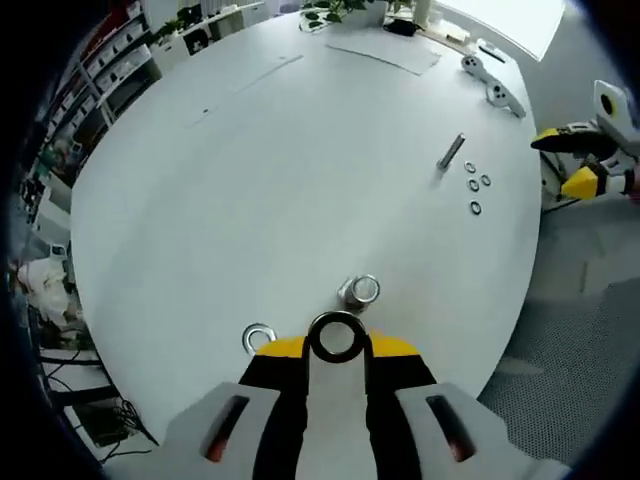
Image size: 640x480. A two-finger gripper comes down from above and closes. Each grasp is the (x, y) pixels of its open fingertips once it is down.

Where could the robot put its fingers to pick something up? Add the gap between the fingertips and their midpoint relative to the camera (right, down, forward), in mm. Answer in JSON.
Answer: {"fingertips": [[347, 269], [372, 315]], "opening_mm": 41, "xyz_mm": [20, 38, 158]}

